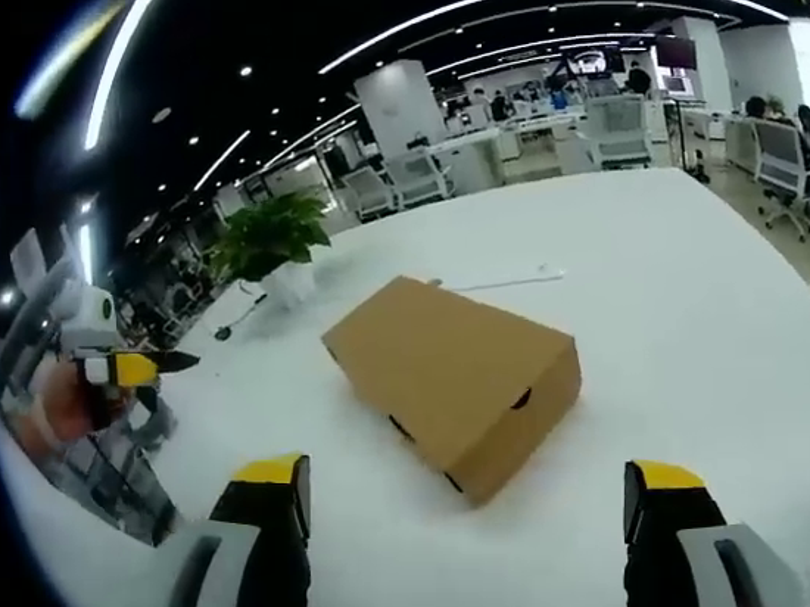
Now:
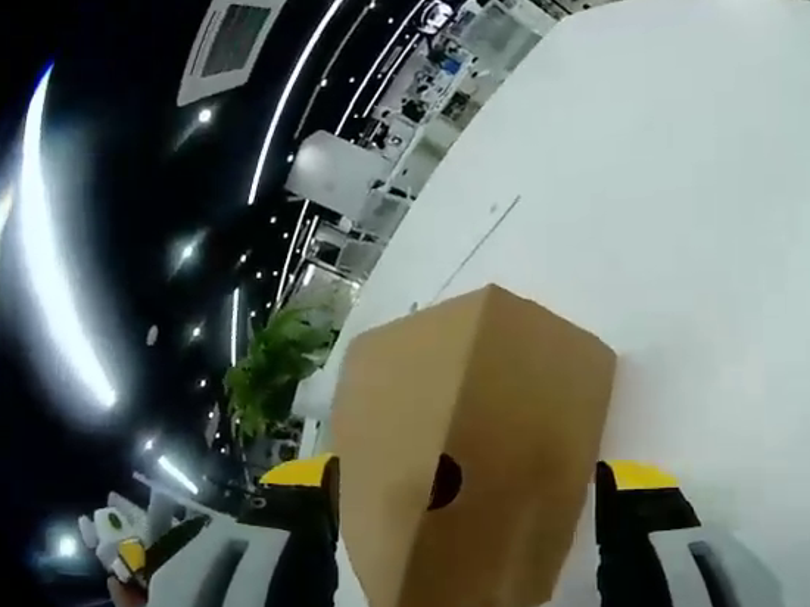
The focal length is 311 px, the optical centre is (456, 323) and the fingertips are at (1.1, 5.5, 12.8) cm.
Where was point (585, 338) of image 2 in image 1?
[577, 377]
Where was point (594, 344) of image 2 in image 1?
[577, 381]
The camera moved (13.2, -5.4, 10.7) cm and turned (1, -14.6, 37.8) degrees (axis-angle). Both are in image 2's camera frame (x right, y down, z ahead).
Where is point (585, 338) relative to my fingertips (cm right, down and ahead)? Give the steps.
Same point in image 1: (577, 377)
Lens distortion: too large to triangulate
Depth ≈ 13.7 cm
Right of the camera ≈ 6.1 cm
Down from the camera ≈ 0.7 cm
From the fingertips = (right, down, depth) − fingertips = (6.1, 0.7, 13.7) − (1.1, 5.5, 12.8) = (5.0, -4.8, 0.9) cm
Between the fingers? no
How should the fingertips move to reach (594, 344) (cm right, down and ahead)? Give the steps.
Same point in image 1: (577, 381)
Lens distortion: too large to triangulate
Depth ≈ 14.1 cm
Right of the camera ≈ 6.7 cm
Down from the camera ≈ 1.0 cm
From the fingertips = (right, down, depth) − fingertips = (6.7, 1.0, 14.1) − (1.1, 5.5, 12.8) = (5.6, -4.5, 1.3) cm
Between the fingers? no
